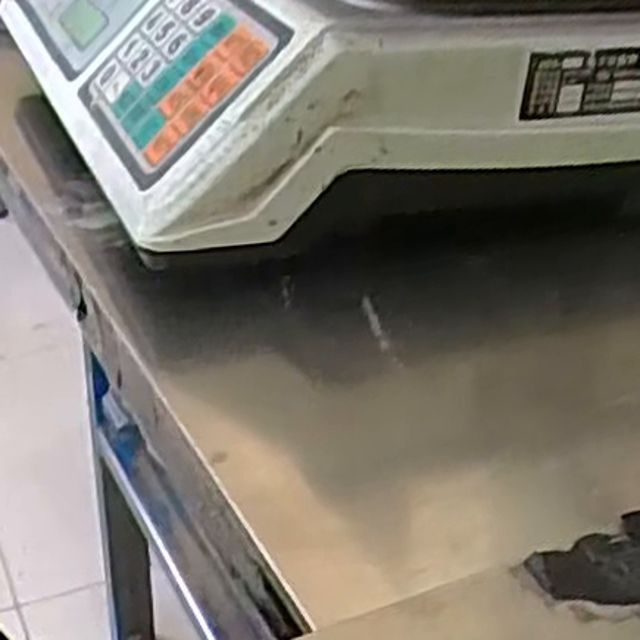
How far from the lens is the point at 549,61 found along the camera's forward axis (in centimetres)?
41.1

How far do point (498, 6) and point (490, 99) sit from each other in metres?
0.033

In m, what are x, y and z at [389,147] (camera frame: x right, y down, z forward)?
(0.026, -0.065, 0.397)

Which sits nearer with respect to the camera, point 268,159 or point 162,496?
point 268,159

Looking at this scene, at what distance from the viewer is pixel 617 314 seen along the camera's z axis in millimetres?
483

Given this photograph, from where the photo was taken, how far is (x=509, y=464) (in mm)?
492

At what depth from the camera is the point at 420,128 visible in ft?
1.308

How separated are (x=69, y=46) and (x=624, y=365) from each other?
314mm

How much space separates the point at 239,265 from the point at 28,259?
1.655 metres

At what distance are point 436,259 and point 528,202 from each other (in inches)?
1.78

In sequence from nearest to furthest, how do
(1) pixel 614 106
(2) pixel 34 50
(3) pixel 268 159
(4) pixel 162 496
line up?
(3) pixel 268 159
(1) pixel 614 106
(2) pixel 34 50
(4) pixel 162 496

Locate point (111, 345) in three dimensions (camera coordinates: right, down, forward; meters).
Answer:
(-0.092, 0.011, 0.452)

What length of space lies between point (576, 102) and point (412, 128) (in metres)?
0.073

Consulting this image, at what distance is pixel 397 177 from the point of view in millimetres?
405

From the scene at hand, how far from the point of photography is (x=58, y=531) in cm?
137.3

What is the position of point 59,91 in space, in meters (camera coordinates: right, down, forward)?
(-0.124, -0.108, 0.494)

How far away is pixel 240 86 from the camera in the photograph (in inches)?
15.24

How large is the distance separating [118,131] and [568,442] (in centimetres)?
25.0

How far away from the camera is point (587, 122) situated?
1.416ft

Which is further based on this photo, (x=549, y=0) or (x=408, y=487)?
(x=408, y=487)

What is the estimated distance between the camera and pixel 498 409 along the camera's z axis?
0.486 m

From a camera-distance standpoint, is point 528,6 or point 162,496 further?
point 162,496

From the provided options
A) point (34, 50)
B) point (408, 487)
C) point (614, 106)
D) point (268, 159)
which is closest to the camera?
point (268, 159)
